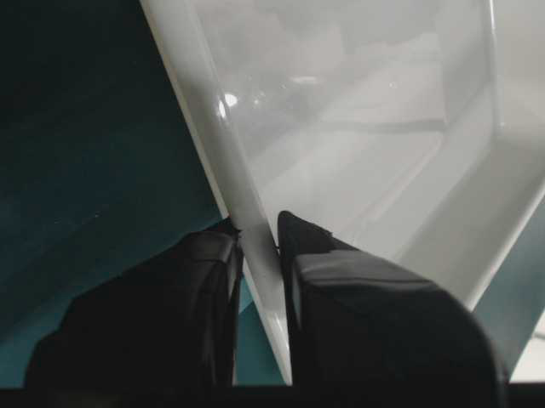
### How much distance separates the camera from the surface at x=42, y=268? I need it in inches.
I'd say 5.7 in.

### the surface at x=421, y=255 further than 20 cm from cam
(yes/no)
Yes.

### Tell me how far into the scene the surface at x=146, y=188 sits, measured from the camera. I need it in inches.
I'd say 6.4 in.

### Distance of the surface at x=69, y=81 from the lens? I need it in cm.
I'd say 14.1 cm.

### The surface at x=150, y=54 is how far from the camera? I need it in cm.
The camera is 15.8 cm from the surface at x=150, y=54.

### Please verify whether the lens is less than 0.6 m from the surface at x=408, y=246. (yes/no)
Yes.

